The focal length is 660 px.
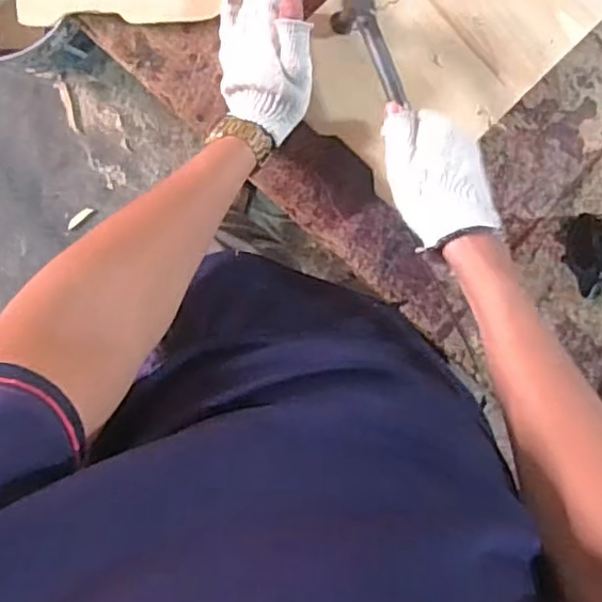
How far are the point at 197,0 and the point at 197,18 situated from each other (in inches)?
0.63

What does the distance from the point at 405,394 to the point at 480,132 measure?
0.943ft

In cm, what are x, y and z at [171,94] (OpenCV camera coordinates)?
(-12.0, -19.3, 58.4)

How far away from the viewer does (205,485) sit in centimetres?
31.6

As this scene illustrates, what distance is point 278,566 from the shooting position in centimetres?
28.8

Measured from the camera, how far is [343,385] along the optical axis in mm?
402

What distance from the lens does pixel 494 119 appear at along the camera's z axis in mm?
580

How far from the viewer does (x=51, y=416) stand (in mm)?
307

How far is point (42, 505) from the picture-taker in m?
0.27

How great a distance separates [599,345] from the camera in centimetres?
66.5

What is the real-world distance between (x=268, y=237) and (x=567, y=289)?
0.29 metres

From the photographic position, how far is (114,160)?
4.227ft

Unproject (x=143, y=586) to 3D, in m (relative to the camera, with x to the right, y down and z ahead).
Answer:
(-0.057, 0.098, 0.257)

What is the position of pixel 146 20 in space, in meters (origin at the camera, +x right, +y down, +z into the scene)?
(-0.139, -0.254, 0.559)

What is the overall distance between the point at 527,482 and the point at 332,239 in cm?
27.3

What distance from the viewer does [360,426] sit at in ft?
1.23

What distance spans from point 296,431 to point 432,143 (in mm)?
257
